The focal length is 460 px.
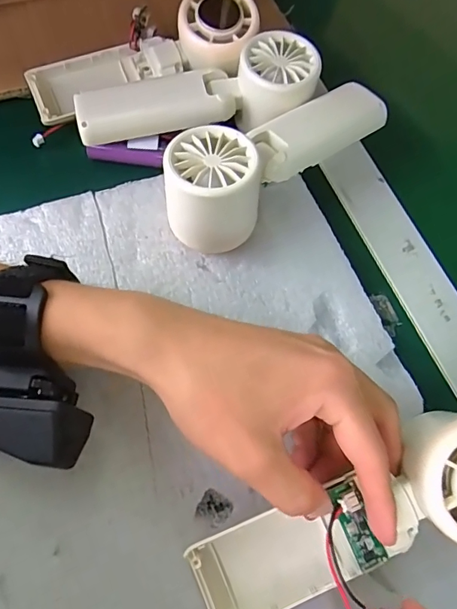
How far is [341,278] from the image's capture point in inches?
11.61

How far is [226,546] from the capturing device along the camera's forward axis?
0.745 feet

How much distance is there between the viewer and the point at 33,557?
22.4 centimetres

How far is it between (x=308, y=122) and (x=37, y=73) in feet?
0.641

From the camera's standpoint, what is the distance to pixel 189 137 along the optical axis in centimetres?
26.3

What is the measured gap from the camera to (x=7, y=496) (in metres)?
0.234

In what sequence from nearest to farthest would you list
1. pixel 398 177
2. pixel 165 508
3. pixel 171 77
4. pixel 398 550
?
pixel 398 550 < pixel 165 508 < pixel 171 77 < pixel 398 177

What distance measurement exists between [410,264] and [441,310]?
37 mm

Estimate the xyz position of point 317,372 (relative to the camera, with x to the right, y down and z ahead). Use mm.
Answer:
(37, 29, 192)

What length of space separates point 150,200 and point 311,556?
9.08 inches

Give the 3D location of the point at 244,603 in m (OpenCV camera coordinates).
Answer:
(0.008, 0.143, 0.220)

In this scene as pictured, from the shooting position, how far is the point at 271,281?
292 mm

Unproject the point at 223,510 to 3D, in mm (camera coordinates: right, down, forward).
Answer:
(-3, 110, 246)

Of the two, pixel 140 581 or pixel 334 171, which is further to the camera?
pixel 334 171

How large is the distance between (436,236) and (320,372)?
74.5 cm

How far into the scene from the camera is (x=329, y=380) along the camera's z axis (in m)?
0.192

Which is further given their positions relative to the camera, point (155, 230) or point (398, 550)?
point (155, 230)

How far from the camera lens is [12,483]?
0.236 meters

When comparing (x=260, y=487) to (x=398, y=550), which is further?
(x=398, y=550)

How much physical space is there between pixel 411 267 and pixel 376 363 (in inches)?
3.17

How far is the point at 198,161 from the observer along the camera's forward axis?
0.255 metres

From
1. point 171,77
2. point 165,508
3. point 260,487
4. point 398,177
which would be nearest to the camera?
point 260,487
